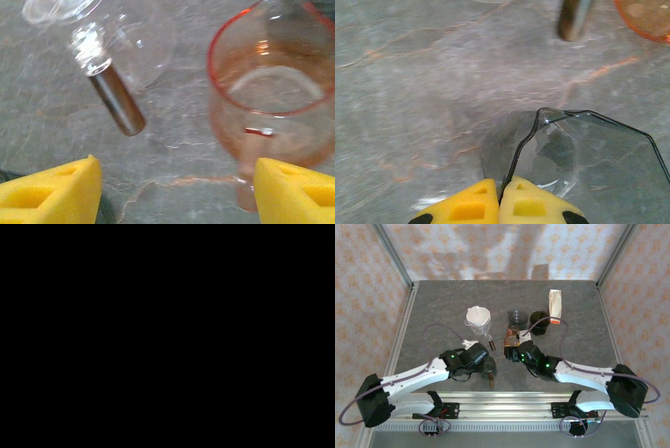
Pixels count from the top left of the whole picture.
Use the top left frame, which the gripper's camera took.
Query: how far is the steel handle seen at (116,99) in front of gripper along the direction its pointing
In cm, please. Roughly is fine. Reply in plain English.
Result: In the pointing direction, the distance still to close between the jaws and the steel handle seen at (116,99) is 10 centimetres.
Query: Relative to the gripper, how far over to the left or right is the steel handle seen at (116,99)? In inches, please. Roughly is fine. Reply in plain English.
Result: In the left-right direction, the steel handle seen at (116,99) is displaced from the claw by 2 inches to the left.
